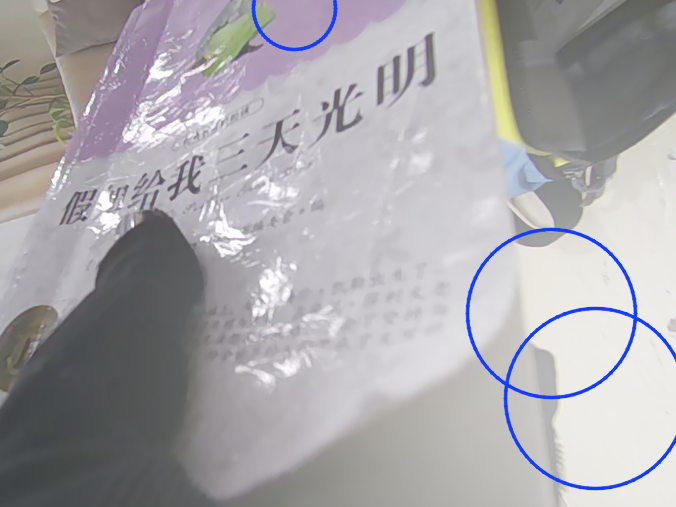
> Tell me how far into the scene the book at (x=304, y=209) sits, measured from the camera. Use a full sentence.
The camera sees the book at (x=304, y=209) at a depth of 10.0cm.
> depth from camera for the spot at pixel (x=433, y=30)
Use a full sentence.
In this image, the depth of the spot at pixel (x=433, y=30) is roughly 11.3cm.
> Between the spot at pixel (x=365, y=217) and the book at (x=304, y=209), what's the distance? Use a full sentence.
Between the spot at pixel (x=365, y=217) and the book at (x=304, y=209), the distance is 1.5cm.
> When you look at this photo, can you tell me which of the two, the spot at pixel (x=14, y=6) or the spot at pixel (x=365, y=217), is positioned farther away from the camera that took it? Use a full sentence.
Of the pair the spot at pixel (x=14, y=6) and the spot at pixel (x=365, y=217), the one farther out is the spot at pixel (x=14, y=6).
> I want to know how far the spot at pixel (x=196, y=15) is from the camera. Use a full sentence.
As far as I can tell, the spot at pixel (x=196, y=15) is 17.3cm from the camera.
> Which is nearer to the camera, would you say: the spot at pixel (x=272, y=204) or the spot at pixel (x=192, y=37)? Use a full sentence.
Comparing the spot at pixel (x=272, y=204) and the spot at pixel (x=192, y=37), the smaller distance from the camera belongs to the spot at pixel (x=272, y=204).
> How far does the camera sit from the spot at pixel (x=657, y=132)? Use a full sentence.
As far as I can tell, the spot at pixel (x=657, y=132) is 31.0cm from the camera.
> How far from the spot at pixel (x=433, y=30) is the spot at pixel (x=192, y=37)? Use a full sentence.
A straight line from the spot at pixel (x=192, y=37) to the spot at pixel (x=433, y=30) would be 9.9cm long.
